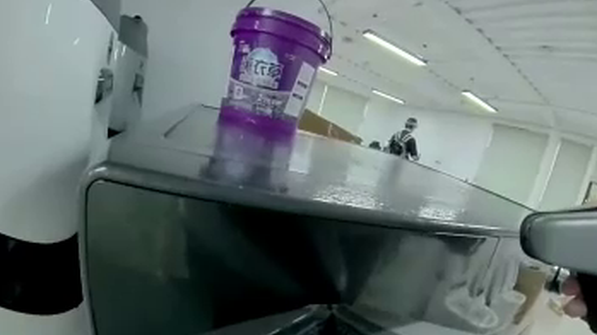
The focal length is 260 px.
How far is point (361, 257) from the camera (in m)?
0.104
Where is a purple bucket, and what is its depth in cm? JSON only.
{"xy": [279, 53], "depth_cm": 34.5}
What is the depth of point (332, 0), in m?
3.008
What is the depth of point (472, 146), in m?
5.731
